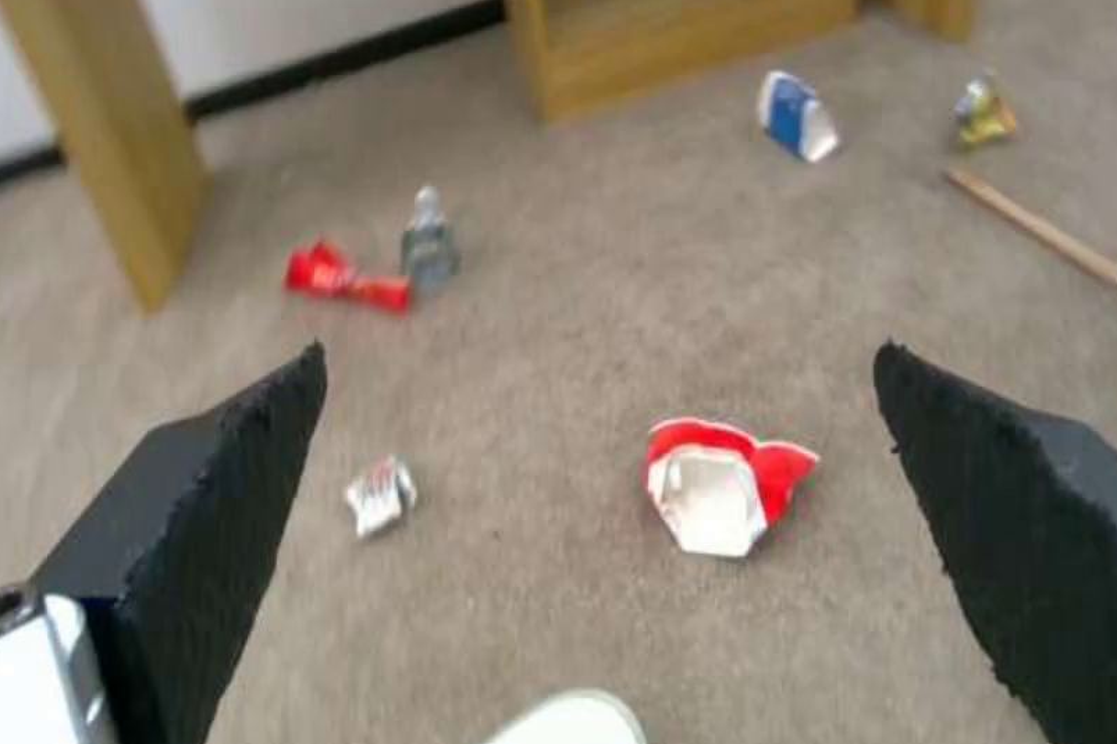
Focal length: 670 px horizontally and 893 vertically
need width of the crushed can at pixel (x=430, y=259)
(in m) ~0.070 m.
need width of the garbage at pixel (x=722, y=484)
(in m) ~0.116 m.
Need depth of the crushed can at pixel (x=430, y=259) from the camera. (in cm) ~89.0 cm.
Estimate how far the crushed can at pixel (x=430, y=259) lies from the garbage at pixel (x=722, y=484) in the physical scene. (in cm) ~48.6 cm.
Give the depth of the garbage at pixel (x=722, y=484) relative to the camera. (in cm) ~55.9 cm.
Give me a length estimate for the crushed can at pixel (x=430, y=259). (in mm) ~120 mm.
